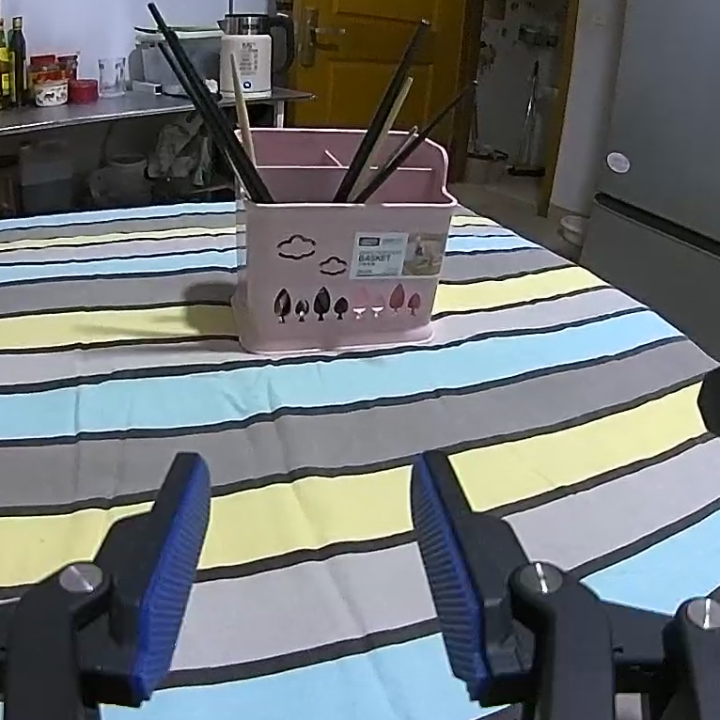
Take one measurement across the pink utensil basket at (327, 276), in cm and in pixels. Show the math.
Physical size ≈ 14.3 cm
Edge pixels: (238, 238), (443, 247)
Apparent size = √((443 − 238)² + (247 − 238)²) = 205 px
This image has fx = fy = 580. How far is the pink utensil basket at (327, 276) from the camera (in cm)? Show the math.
Distance = focal length × physical size ÷ apparent size = 580 × 14.3 ÷ 205 = 40.5 cm
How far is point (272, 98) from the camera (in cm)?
152.8
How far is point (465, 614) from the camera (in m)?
0.07
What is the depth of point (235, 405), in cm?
34.6
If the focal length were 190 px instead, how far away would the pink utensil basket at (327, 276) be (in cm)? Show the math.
Distance = focal length × physical size ÷ apparent size = 190 × 14.3 ÷ 205 = 13.3 cm
